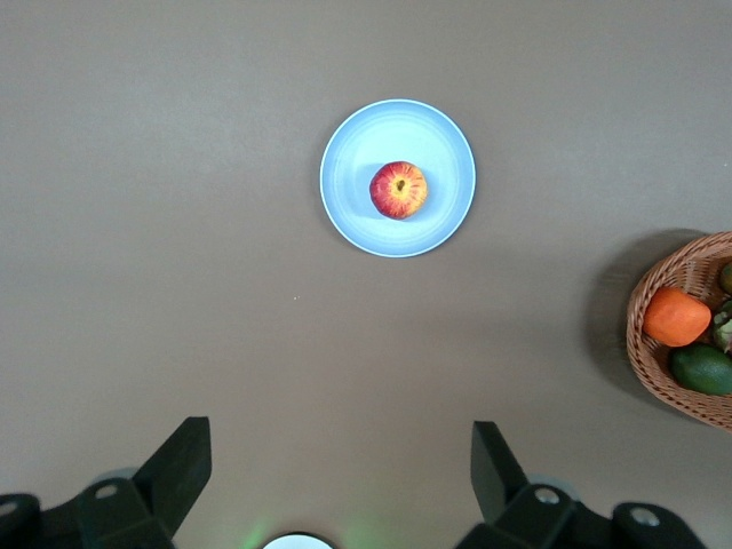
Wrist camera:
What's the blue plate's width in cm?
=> I'd put it at 19.9cm.
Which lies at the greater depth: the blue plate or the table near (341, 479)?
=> I think the table.
